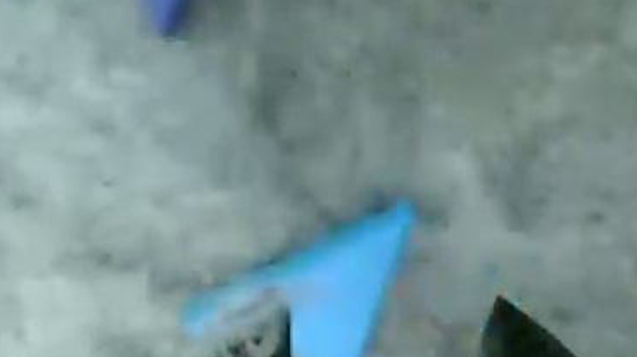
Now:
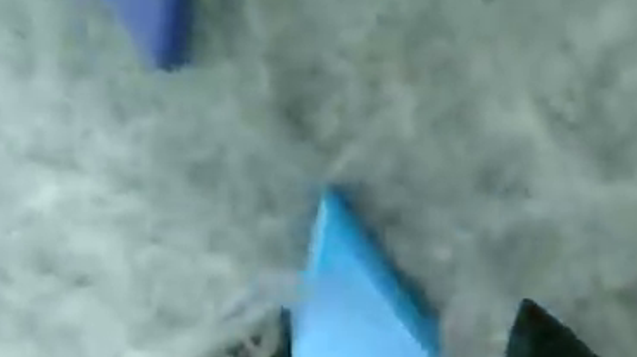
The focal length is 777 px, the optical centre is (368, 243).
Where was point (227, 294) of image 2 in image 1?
[160, 247]
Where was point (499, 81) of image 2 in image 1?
[448, 127]
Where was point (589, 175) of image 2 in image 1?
[500, 223]
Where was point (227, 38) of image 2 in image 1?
[223, 23]
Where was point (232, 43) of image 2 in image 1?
[227, 29]
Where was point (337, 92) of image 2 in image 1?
[309, 97]
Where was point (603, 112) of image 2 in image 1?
[524, 175]
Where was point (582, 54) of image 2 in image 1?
[519, 123]
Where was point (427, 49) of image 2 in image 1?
[395, 83]
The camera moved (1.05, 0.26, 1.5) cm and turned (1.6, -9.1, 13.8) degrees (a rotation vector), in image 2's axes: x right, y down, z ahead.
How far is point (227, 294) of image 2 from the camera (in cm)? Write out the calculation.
Same point in image 1: (160, 247)
Lens distortion: small
Without the rotation = (160, 247) rotated by (-1.6, 9.1, -13.8) degrees = (296, 302)
Parallax in x = 296 - 227 = 69 px
Pixels from centre = 296 - 368 = -72 px
Depth = (focal length * move right - pixels from centre * move ahead) / parallax = (777 * 1.05 - (-72) * 1.5) / 69 = (815.85 - (-108)) / 69 = 923.85 / 69 = 13.4 cm
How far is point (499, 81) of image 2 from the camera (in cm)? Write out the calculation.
Same point in image 1: (448, 127)
Lens distortion: small
Without the rotation = (448, 127) rotated by (-1.6, 9.1, -13.8) degrees = (546, 115)
Parallax in x = 546 - 499 = 47 px
Pixels from centre = 546 - 368 = 178 px
Depth = (focal length * move right - pixels from centre * move ahead) / parallax = (777 * 1.05 - 178 * 1.5) / 47 = (815.85 - 267) / 47 = 548.85 / 47 = 11.7 cm
